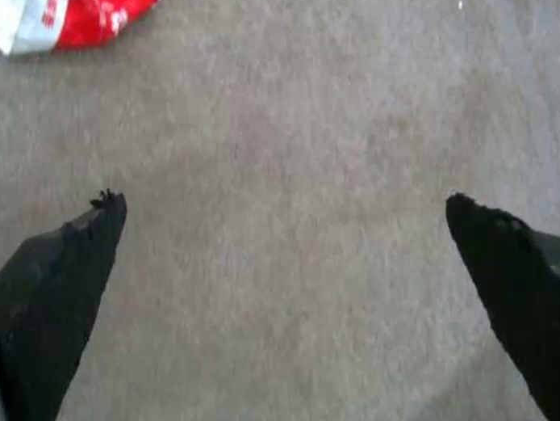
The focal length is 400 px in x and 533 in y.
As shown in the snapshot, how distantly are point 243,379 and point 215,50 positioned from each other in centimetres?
20.0

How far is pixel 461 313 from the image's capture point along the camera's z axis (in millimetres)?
423

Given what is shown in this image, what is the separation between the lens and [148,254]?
0.271 meters

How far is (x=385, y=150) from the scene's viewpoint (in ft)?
1.335

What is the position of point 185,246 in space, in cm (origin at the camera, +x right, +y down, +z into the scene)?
(-7.0, 2.0, 28.6)

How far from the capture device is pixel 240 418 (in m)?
0.285

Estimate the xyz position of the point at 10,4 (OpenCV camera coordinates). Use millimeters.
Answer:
(-173, -99, 239)

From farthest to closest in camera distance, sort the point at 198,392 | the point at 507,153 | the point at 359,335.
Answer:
1. the point at 507,153
2. the point at 359,335
3. the point at 198,392

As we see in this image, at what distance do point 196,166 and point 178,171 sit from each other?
0.015m

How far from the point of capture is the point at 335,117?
38.1 cm

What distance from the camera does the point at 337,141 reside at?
1.235ft

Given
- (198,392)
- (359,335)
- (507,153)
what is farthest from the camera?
(507,153)

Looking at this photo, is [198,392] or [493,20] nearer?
[198,392]

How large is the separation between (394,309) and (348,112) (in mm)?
149

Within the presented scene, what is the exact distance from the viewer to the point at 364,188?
1.259ft

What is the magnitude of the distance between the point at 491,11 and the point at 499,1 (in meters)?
0.030

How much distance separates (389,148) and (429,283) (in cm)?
11.0

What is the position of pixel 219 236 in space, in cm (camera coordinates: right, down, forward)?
(-4.7, 1.5, 30.0)

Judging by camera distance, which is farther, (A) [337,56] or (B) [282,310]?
(A) [337,56]

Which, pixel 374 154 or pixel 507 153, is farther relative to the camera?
pixel 507 153

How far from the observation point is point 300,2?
383 millimetres

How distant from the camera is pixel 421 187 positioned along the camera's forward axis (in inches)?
16.71

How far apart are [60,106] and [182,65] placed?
95 millimetres
